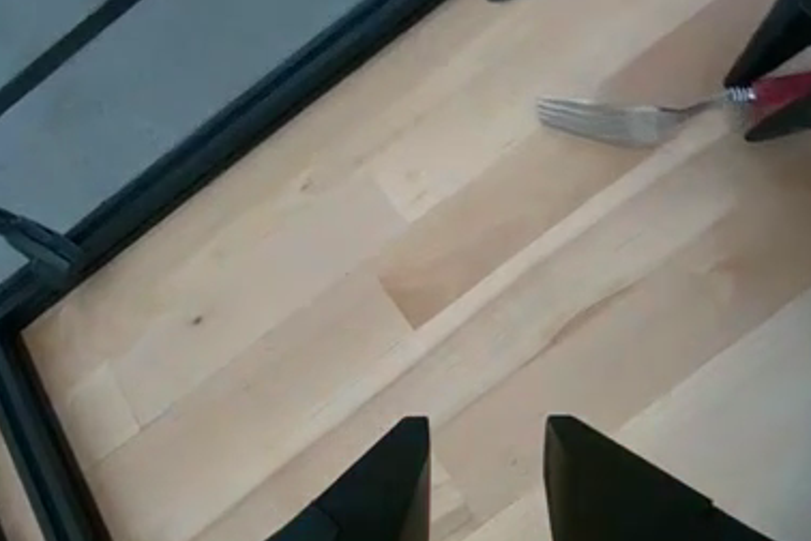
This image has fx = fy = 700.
<question>Would shifting the fork at (x=625, y=125) to the right be the way to align it with the stationary gripper? Return JSON.</question>
<answer>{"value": false}</answer>
<question>Does forward motion of 39 cm put the gripper's fingertips on the near side of the point level with the fork at (x=625, y=125)? Return JSON.</question>
<answer>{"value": false}</answer>
